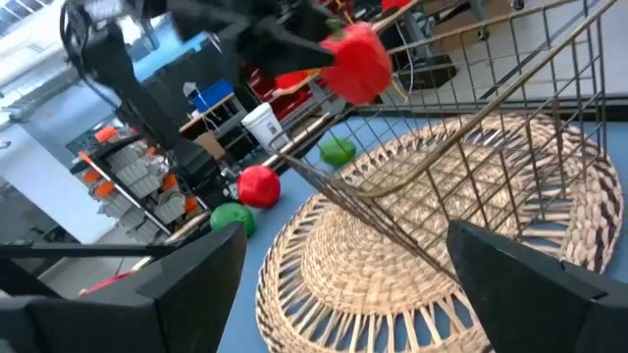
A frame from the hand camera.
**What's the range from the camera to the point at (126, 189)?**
89.6 inches or so.

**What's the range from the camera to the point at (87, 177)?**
87.3 inches or so.

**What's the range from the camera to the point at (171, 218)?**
99.5 inches or so.

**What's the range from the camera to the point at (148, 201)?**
96.9 inches or so.

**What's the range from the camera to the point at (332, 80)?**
13.2 inches or so.

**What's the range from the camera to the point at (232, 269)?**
3.6 inches or so.

